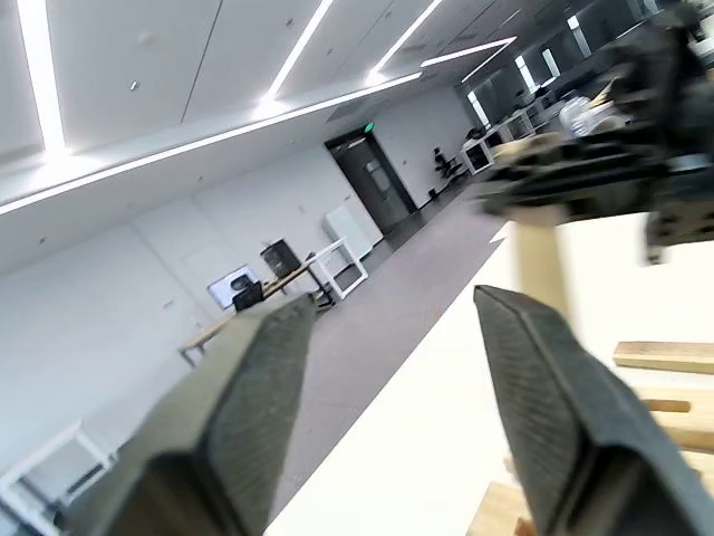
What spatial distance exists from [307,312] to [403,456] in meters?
0.34

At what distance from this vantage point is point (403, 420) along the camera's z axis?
42.6 centimetres

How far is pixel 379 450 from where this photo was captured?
40.0cm

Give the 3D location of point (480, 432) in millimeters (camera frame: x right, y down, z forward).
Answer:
(116, 151, 347)

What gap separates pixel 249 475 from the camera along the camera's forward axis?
0.216 feet

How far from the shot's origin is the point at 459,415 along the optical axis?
382 millimetres

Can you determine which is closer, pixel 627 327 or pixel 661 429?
pixel 661 429

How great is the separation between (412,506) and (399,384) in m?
0.19

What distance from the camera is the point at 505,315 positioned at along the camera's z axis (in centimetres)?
7.6

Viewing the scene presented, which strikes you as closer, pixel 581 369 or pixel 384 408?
pixel 581 369

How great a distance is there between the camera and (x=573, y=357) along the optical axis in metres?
0.06

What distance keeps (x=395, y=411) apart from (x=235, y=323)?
41.2cm

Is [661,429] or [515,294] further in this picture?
[515,294]

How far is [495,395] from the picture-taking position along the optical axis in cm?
8.6

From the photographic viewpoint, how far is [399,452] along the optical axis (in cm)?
37.9

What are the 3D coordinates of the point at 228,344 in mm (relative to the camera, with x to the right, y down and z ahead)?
(-27, 12, 66)

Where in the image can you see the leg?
[543, 262]

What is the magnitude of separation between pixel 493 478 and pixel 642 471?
0.971ft
